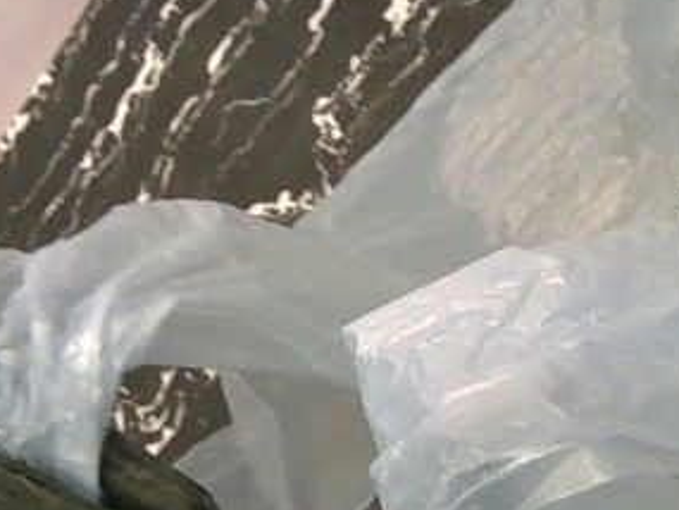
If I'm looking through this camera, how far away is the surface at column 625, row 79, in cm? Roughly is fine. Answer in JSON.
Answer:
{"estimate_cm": 40}
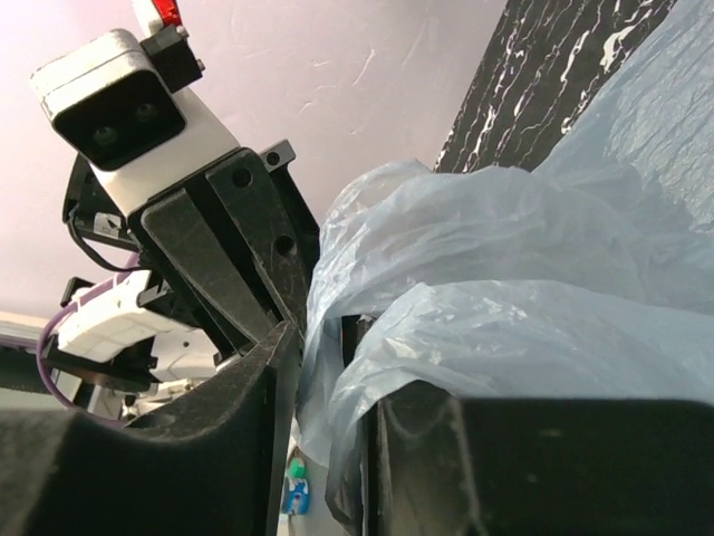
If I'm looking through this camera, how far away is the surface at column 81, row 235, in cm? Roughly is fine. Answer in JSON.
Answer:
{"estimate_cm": 28}
